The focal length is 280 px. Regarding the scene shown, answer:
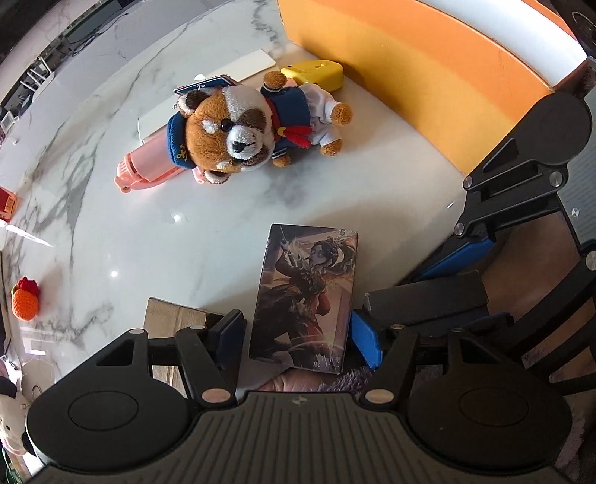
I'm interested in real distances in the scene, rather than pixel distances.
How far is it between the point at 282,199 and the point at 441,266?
129 mm

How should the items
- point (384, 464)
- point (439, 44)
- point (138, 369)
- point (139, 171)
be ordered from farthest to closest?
point (139, 171) → point (439, 44) → point (138, 369) → point (384, 464)

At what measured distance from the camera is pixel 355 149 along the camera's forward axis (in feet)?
0.719

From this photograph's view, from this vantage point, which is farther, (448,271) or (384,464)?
(448,271)

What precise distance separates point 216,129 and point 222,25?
1.180ft

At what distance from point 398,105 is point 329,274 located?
0.167 m

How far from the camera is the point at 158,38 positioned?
111.7cm

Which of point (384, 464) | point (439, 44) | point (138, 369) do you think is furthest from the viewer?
point (439, 44)

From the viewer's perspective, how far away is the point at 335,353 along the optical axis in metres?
0.152

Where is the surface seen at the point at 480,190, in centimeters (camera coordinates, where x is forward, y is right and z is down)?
(12.4, 9.7, -3.1)

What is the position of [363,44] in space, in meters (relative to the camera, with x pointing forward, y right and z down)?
(0.186, 0.055, -0.175)

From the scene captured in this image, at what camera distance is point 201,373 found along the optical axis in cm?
7.0

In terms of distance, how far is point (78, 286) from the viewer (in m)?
0.233

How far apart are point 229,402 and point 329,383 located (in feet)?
0.426

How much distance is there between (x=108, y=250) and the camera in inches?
9.31

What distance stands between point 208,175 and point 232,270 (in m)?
0.074

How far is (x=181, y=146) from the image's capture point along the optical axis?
0.172 meters

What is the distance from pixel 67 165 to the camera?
30.8cm

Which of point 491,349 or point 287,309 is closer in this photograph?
point 491,349

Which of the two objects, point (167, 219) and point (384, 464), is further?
point (167, 219)

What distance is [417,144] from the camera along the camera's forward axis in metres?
0.211

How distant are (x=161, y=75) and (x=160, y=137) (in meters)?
0.216

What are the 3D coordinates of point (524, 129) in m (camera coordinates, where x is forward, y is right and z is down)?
(0.094, 0.112, -0.059)
